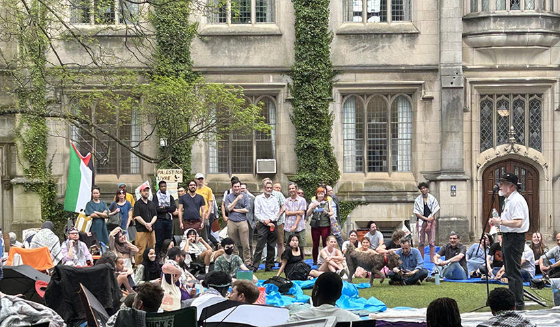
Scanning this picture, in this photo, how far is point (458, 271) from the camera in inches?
712

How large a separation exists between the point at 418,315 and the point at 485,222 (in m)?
11.9

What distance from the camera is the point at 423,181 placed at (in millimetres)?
24874

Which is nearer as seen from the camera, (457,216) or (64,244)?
(64,244)

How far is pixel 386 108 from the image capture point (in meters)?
25.0

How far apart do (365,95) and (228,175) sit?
4.14 metres

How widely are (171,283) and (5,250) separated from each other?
12320 mm

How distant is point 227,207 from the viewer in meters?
20.4

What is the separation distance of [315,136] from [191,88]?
3.92 m

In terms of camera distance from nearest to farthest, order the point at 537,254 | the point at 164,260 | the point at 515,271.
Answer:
the point at 515,271, the point at 164,260, the point at 537,254

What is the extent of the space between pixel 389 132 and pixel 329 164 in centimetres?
188

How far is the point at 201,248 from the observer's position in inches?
695

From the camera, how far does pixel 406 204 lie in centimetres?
2449

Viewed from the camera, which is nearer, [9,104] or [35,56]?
[35,56]

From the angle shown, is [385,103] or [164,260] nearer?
[164,260]

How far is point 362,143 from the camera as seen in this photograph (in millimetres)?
25004

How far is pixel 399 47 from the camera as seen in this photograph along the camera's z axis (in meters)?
24.7

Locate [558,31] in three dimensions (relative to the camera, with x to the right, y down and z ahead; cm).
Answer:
(711, -338, 2432)

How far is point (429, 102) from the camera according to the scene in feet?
81.2

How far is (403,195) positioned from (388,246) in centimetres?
529

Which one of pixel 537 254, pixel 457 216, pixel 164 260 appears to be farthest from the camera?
pixel 457 216

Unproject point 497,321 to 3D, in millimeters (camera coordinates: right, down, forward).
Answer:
(1738, 1260, 7571)

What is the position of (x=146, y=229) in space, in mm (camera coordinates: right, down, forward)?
(-2664, 1309, 19029)
